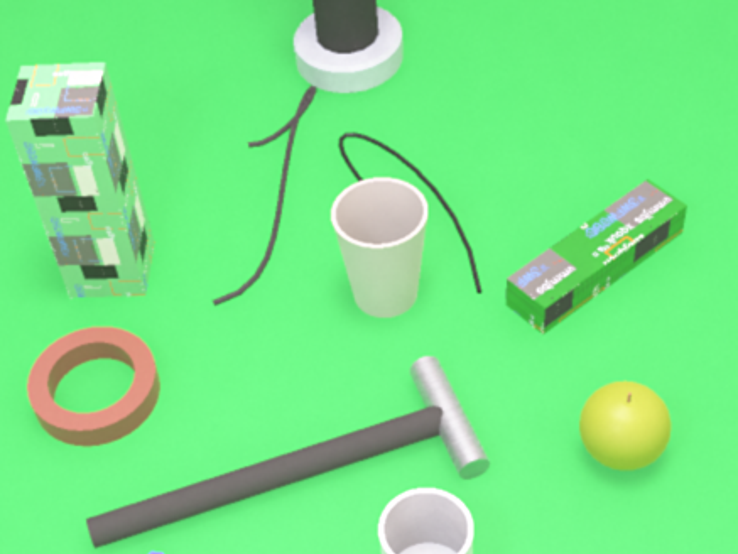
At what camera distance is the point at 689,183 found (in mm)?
1255

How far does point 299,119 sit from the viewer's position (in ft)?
4.418

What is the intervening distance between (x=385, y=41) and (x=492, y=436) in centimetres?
47.7

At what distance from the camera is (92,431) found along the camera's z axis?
108.0 centimetres

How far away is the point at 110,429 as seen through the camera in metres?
1.085

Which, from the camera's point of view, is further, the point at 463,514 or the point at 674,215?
the point at 674,215

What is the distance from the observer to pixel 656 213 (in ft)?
3.874

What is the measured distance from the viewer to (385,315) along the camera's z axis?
1166mm

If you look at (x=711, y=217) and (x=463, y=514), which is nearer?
(x=463, y=514)

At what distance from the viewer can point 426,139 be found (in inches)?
51.87

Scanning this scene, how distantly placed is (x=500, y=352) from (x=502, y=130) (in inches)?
10.92

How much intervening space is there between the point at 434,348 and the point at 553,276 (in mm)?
118

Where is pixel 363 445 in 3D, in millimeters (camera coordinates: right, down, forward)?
(-4, 135, 1053)

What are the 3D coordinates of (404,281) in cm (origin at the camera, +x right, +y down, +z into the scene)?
(3.0, 0.4, 113.2)

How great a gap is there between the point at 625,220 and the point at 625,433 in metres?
0.242

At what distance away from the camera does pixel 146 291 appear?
120.4 centimetres
